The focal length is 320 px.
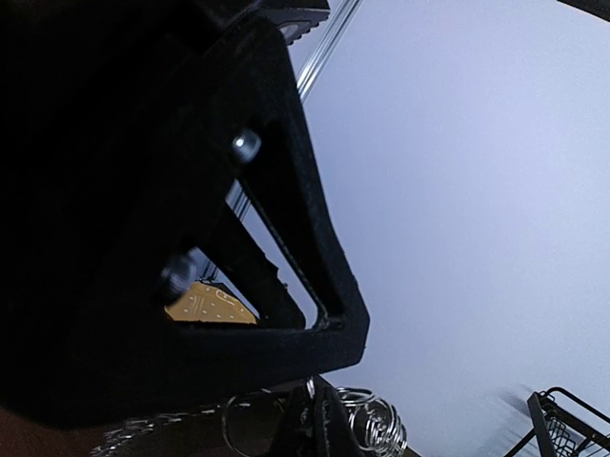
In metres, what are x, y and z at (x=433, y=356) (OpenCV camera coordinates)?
(0.218, 0.230, 0.509)

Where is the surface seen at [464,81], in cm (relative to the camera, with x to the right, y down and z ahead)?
(30.0, -27.9, 53.3)

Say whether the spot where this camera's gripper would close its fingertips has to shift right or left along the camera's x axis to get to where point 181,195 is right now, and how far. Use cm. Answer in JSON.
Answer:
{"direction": "left", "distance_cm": 2.0}

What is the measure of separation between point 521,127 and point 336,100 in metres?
0.39

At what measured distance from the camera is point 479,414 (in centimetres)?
44.6

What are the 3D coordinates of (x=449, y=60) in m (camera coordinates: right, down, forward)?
(0.281, -0.332, 0.550)

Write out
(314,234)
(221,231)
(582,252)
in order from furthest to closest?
(582,252), (221,231), (314,234)

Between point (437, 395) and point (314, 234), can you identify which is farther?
point (437, 395)

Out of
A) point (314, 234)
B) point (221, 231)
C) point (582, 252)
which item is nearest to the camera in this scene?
point (314, 234)

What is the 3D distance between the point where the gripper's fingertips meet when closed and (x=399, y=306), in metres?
0.50

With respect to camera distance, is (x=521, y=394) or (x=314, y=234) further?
(x=521, y=394)

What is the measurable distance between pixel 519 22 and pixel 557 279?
1.657ft

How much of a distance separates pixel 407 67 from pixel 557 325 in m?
0.57

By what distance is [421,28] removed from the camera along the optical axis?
1.913 ft

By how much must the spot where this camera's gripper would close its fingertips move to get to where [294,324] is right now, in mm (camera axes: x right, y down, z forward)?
(-6, -24, 7)

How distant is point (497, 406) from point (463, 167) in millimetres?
429

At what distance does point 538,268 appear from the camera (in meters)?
0.44

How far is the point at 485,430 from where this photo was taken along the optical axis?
43.4 cm

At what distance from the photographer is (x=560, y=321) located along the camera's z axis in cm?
40.4

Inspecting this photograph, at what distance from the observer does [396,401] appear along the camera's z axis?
1.726 feet

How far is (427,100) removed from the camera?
0.57 meters

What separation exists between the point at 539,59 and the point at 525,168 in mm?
230

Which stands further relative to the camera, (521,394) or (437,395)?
(437,395)

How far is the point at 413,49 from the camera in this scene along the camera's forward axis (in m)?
0.59

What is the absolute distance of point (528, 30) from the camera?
461 mm

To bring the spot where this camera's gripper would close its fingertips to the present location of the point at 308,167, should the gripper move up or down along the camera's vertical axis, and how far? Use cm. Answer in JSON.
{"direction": "up", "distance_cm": 6.6}

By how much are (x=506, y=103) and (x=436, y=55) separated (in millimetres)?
178
